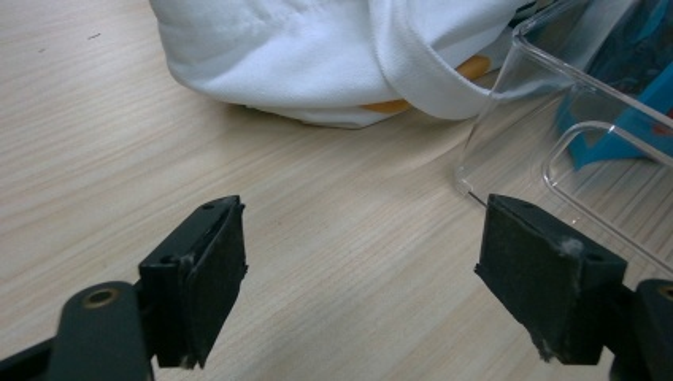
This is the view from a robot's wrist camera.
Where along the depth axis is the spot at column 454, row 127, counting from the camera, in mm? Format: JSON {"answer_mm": 204}
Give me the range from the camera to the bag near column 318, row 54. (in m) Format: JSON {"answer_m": 0.170}
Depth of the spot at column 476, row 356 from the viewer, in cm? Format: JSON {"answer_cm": 12.9}
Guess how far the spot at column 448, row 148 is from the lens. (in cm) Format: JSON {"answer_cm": 19.3}
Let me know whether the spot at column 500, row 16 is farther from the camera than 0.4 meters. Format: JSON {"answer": false}
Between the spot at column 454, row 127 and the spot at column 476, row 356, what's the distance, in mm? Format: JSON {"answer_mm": 126}
